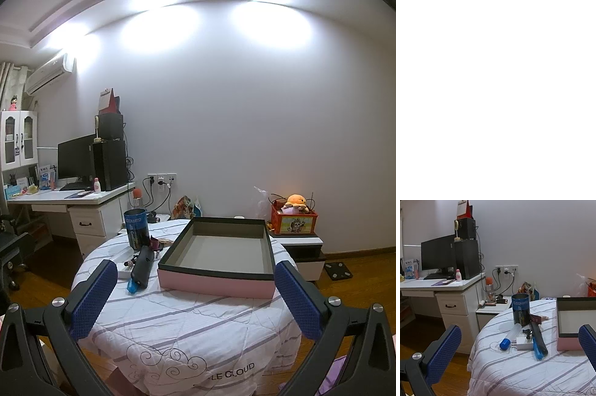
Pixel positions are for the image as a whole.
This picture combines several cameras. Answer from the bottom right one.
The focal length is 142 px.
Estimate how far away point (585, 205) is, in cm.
122.9
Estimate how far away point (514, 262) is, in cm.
150.5
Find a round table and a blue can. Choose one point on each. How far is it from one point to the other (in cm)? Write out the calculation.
Round table: pixel (545, 376), depth ≈ 27.8 cm
Blue can: pixel (521, 309), depth ≈ 50.2 cm
Offset in the image plane ≈ 13.9 cm
Depth offset = 50.2 − 27.8 = 22.4 cm
Distance = √(offset in the image plane² + depth offset²) = √(13.9² + 22.4²) = 26.4 cm
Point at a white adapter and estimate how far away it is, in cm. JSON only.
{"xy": [522, 342], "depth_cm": 39.5}
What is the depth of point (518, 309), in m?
0.504
